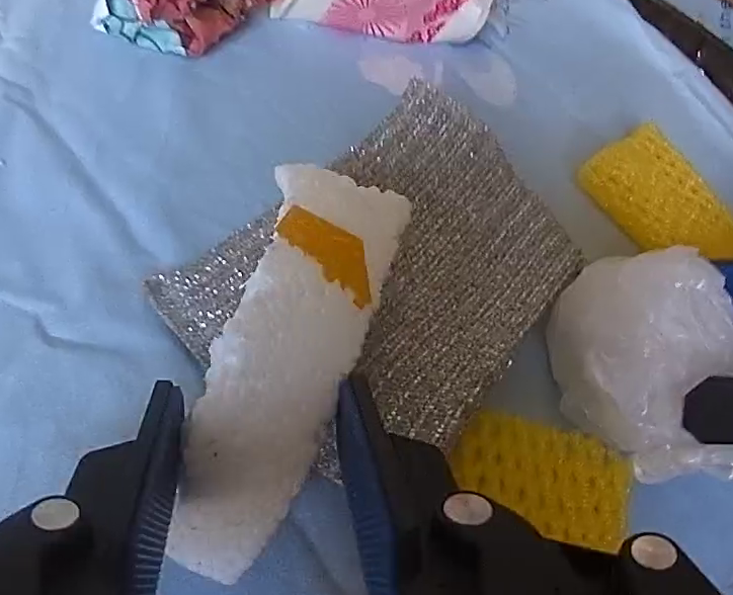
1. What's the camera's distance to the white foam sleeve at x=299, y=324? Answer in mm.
128
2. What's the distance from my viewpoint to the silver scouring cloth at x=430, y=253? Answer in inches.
6.9
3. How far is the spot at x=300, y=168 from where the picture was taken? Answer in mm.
147
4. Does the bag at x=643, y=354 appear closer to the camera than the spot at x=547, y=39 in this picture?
Yes
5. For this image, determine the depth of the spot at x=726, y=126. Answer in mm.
295
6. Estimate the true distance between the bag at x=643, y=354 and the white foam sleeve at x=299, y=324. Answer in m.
0.083
